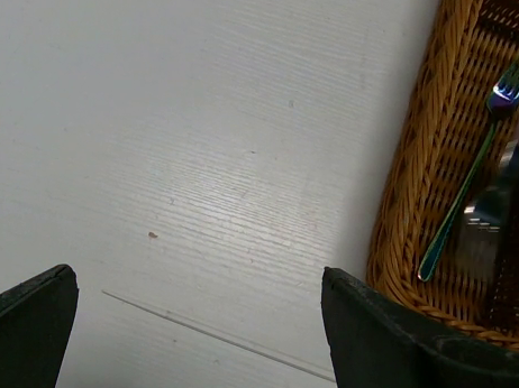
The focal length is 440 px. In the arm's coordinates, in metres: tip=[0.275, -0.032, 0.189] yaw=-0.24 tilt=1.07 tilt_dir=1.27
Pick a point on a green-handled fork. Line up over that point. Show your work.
Green-handled fork: at (509, 91)
Going straight down, the gripper lands at: (180, 294)
Gap right in the picture ≈ 0.262 m
Gap up in the picture ≈ 0.164 m
Picture right, in the arm's axes = (cos(yaw), sin(yaw)) = (cos(-0.24), sin(-0.24)) = (0.971, -0.238)
Picture up, in the arm's axes = (-sin(yaw), cos(yaw)) = (0.238, 0.971)
Move = gap right * picture right + gap up * picture up = 0.262 * (0.971, -0.238) + 0.164 * (0.238, 0.971) = (0.293, 0.097) m
Target = tip + move = (0.275, -0.032) + (0.293, 0.097) = (0.568, 0.065) m
Distance to move = sqrt(0.293^2 + 0.097^2) = 0.309 m
Lined up before moving (within 0.02 m)? 0.309 >= 0.02, so no
